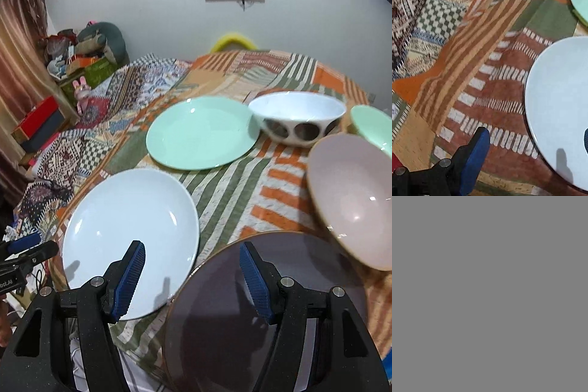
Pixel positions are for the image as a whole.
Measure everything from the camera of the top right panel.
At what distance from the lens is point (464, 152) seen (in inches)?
3.53

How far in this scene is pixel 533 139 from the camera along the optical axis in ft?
0.48

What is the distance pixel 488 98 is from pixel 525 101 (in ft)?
0.17

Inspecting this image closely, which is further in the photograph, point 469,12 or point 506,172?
point 469,12

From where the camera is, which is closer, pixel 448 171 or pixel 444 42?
pixel 448 171

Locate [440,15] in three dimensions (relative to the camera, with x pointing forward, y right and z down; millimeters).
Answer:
(401, -147, -212)

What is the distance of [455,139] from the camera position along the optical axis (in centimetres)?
18.0

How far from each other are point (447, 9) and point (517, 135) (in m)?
0.40

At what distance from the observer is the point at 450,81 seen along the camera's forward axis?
0.22 m

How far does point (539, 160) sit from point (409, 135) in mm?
211

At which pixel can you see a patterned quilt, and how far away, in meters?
[408,17], 0.416 meters

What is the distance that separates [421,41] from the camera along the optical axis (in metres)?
0.40

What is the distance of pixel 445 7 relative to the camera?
407 millimetres

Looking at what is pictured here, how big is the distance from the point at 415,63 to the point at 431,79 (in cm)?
15.6

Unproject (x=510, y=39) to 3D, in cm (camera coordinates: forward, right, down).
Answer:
(23.6, 2.7, -8.6)

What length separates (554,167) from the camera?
5.03 inches

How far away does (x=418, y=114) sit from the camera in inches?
10.22
